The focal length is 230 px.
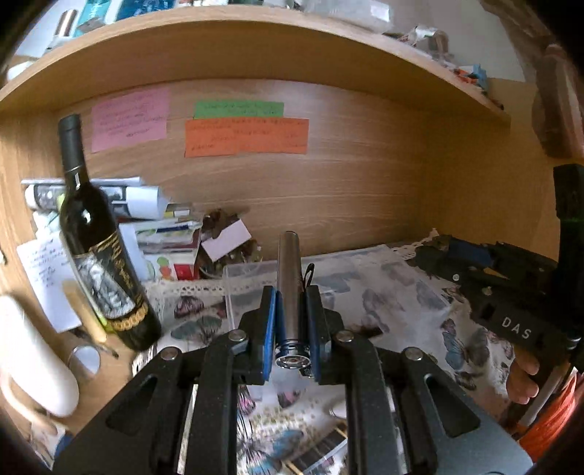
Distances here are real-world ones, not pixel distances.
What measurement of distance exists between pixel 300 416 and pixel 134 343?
0.22m

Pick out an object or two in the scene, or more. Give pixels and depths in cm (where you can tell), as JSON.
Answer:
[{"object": "dark wine bottle", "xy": [95, 249]}, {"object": "clear plastic box", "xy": [251, 272]}, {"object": "slim grey metal cylinder", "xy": [289, 277], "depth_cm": 12.5}]

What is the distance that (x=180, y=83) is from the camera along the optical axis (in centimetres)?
25.0

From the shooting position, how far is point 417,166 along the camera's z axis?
17.95 inches

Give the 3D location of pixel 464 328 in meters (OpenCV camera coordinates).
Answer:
(0.278, 0.149, 0.259)

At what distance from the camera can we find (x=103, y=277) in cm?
16.3

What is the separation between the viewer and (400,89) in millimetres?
257

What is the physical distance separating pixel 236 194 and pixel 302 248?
0.574ft

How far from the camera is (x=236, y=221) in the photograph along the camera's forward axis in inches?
12.68

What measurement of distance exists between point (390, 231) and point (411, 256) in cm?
9.8

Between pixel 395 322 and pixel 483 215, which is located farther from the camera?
pixel 483 215

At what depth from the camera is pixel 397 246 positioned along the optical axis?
0.46m

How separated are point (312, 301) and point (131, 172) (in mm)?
357

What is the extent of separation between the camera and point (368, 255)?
1.422 ft

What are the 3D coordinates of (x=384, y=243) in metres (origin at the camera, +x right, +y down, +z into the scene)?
(0.231, 0.019, 0.530)

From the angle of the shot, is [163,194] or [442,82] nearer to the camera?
[442,82]

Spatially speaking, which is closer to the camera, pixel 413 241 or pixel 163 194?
pixel 163 194

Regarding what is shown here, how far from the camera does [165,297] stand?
277mm
